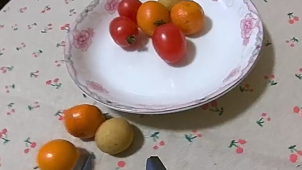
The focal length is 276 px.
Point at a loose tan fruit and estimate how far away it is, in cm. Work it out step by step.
Location: (114, 135)
Opposite edges: (102, 151), (126, 120)
Apparent size = √((126 − 102)² + (151 − 120)²) = 39 px
Real size ≈ 3.1 cm
Depth = focal length × real size / apparent size = 276 × 3.1 / 39 = 21.9 cm
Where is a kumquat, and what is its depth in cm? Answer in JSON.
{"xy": [58, 156], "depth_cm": 20.7}
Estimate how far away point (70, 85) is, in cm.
28.0
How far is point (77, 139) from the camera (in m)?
0.243
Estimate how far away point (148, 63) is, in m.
0.261
